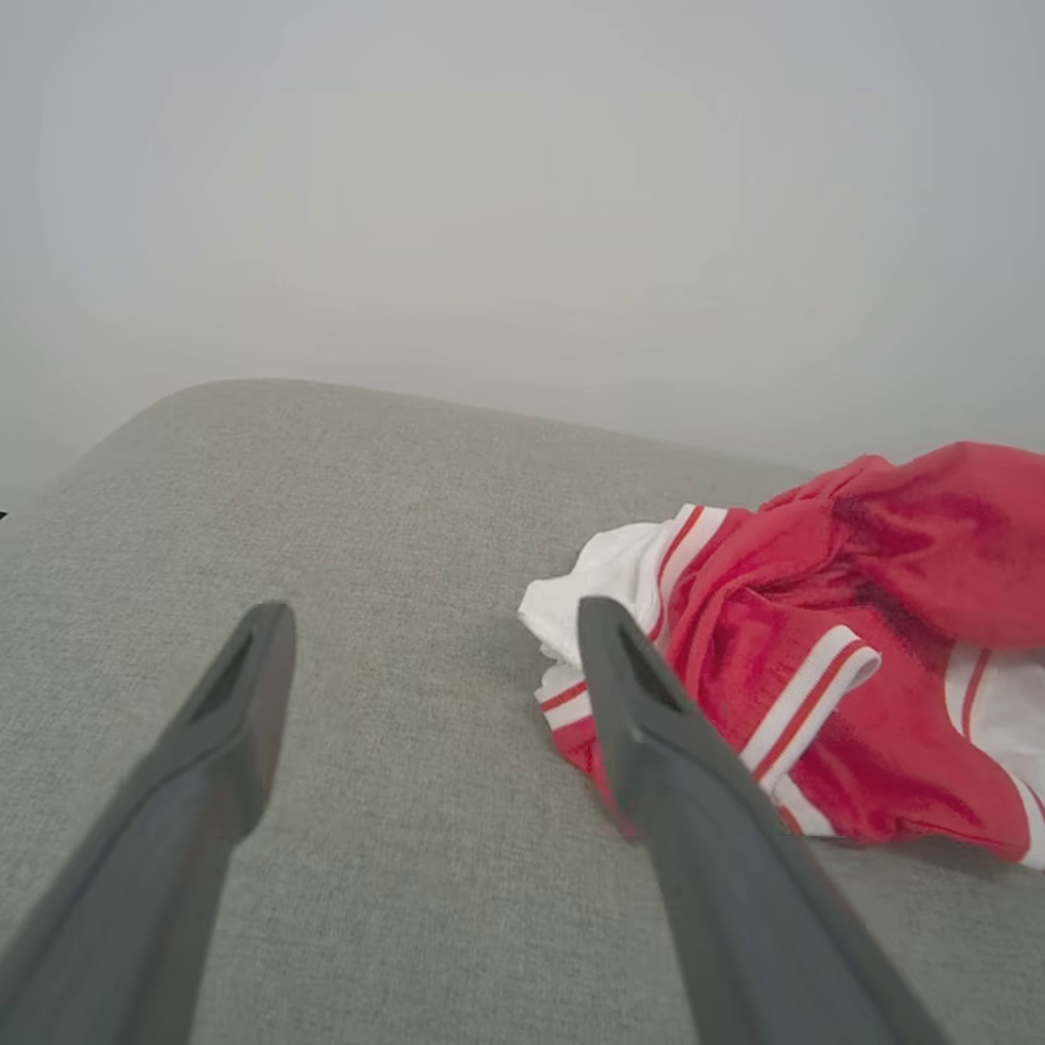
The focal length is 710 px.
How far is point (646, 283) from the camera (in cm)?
63.6
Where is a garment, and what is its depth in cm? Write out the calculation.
Pixel: (954, 745)
Endpoints: (946, 835), (949, 447)
Size in pixels = √((949 - 946)² + (835 - 447)²) = 388 px
Actual size ≈ 13.6 cm
Distance from the camera = focal length × actual size / size in pixels = 710 × 13.6 / 388 = 24.9 cm
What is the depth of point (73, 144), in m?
0.641
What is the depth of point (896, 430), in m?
0.679
